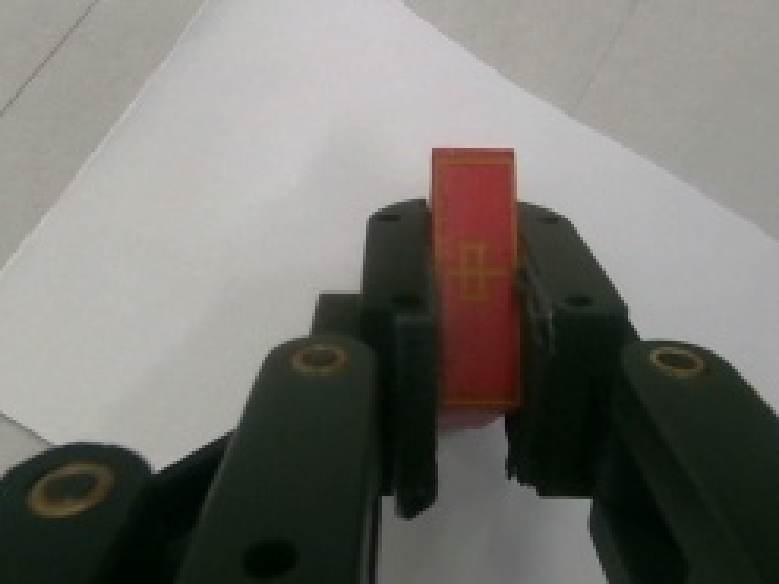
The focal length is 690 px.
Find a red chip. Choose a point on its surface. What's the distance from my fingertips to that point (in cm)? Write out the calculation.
Where the fingertips would meet: pixel (443, 295), depth ≈ 10.8 cm
Red chip: pixel (474, 247), depth ≈ 10.1 cm
Forward = object depth − fingertip depth = 10.1 − 10.8 = -0.7 cm
Right of the fingertips ≈ 0.4 cm
Down from the fingertips ≈ -0.7 cm
Total distance = √(forward² + right² + down²) = √((-0.7)² + 0.4² + (-0.7)²) = 1.1 cm
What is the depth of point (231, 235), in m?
0.125
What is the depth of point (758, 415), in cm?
7.1
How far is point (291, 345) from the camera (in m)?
0.082
